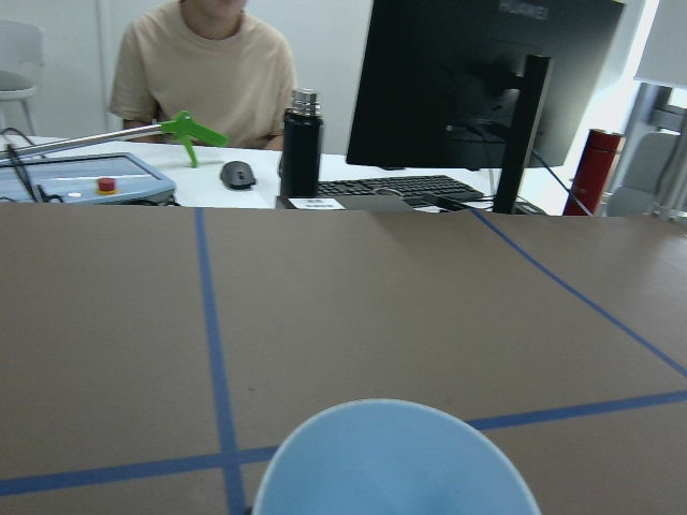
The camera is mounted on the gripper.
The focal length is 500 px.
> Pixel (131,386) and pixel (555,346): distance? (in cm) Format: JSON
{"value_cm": 35.5}
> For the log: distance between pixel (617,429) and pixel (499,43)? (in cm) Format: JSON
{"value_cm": 60.8}
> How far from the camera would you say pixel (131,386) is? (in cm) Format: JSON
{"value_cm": 33.1}
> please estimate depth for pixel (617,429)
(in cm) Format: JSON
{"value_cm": 36.0}
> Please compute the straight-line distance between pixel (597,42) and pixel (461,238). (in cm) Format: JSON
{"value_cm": 46.2}
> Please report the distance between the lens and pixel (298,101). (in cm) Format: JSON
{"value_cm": 79.2}
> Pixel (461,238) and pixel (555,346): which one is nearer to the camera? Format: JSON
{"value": "pixel (555,346)"}
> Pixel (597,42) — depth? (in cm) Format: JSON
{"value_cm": 82.3}
